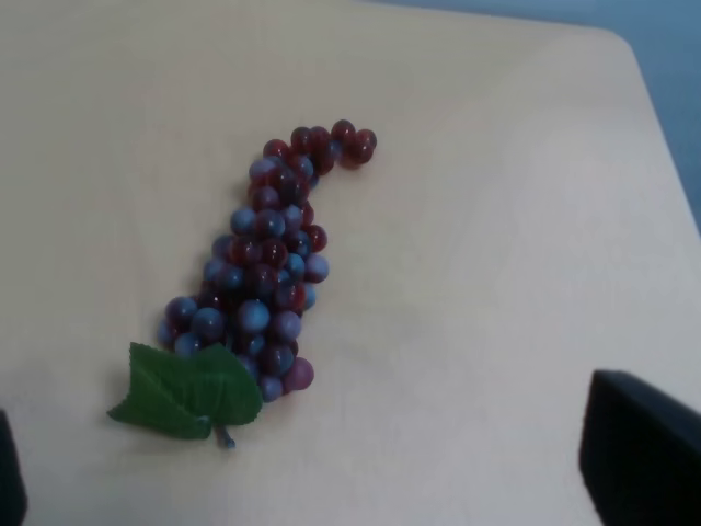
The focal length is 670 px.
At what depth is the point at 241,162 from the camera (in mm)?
475

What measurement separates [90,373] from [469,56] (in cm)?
38.7

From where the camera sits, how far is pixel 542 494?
1.191 ft

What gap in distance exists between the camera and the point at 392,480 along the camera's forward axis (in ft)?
1.181

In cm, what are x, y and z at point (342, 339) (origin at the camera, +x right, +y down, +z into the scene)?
(-0.9, 3.8, 40.6)

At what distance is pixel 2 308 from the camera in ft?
1.289

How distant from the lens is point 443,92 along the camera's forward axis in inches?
21.11

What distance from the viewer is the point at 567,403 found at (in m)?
0.394

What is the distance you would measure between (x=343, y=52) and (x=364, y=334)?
0.861ft

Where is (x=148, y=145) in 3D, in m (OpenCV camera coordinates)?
(-0.146, -0.092, 0.474)

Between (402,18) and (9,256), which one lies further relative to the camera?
(402,18)

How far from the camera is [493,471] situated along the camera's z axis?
368mm

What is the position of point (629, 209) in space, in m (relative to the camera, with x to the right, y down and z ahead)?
(0.194, -0.048, 0.483)

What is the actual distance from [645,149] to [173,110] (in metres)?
0.357

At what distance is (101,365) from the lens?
379 mm

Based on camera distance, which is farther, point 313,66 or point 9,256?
point 313,66

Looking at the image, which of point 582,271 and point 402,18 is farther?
point 402,18

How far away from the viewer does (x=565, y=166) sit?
1.648 ft

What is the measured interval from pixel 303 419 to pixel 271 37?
0.330 metres

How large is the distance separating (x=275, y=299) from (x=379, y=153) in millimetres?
169

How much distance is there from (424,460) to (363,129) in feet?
0.794
